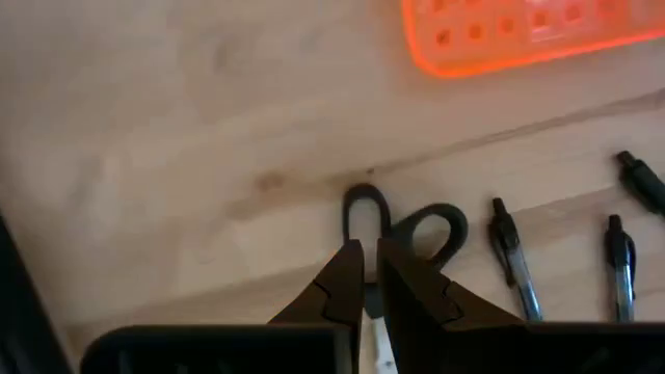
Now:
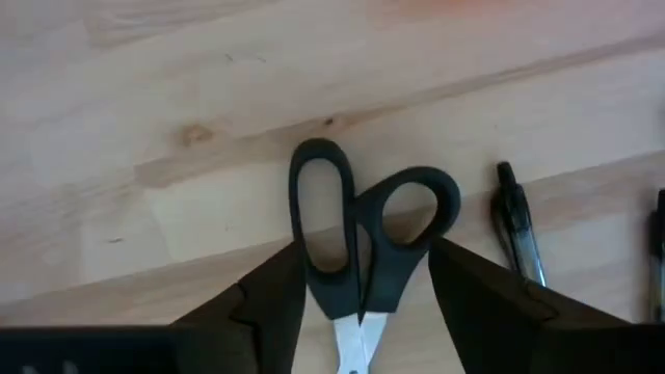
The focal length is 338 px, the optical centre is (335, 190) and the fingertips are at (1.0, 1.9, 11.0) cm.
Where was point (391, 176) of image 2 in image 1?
[418, 211]
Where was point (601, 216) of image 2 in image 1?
[569, 235]
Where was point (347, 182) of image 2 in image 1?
[385, 215]
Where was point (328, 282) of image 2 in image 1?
[370, 290]
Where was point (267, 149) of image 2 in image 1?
[324, 191]
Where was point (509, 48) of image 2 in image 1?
[499, 117]
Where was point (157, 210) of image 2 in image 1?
[240, 237]
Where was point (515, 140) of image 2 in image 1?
[505, 182]
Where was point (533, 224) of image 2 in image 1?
[521, 243]
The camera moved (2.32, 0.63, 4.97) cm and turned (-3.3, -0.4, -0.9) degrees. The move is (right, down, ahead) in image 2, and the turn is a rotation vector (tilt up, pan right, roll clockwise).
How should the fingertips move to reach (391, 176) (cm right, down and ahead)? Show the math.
Match in image 1: (418, 211)
Lens distortion: small
Corrected for the turn = (418, 211) rotated by (3.3, 0.4, 0.9) degrees = (420, 193)
Shift in x = 420 - 391 = 29 px
Pixels from centre = 420 - 335 = 85 px
Depth = (focal length * move right - pixels from centre * move ahead) / shift = (338 * 2.32 - 85 * 4.97) / 29 = (784.16 - 422.45) / 29 = 361.71 / 29 = 12.5 cm
Right of the camera = (x - centre x) * depth / focal length = (391 - 335) * 12.5 / 338 = 2.1 cm
Down from the camera = (y - centre y) * depth / focal length = (176 - 190) * 12.5 / 338 = -0.5 cm
From the fingertips = (right, down, depth) - fingertips = (2.1, -0.5, 12.5) - (1.0, 1.9, 11.0) = (1.1, -2.4, 1.5) cm
Between the fingers? no
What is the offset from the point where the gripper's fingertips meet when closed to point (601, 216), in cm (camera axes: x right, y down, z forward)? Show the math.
Match in image 1: (569, 235)
Lens distortion: small
Corrected for the turn = (569, 235) rotated by (3.3, 0.4, 0.9) degrees = (570, 219)
Shift in x = 570 - 601 = -31 px
Pixels from centre = 570 - 335 = 235 px
Depth = (focal length * move right - pixels from centre * move ahead) / shift = (338 * 2.32 - 235 * 4.97) / (-31) = (784.16 - 1167.95) / (-31) = -383.79 / (-31) = 12.4 cm
Right of the camera ~ 9.9 cm
Down from the camera ~ 1.0 cm
From the fingertips = (right, down, depth) - fingertips = (9.9, 1.0, 12.4) - (1.0, 1.9, 11.0) = (8.9, -0.9, 1.4) cm
Between the fingers? no
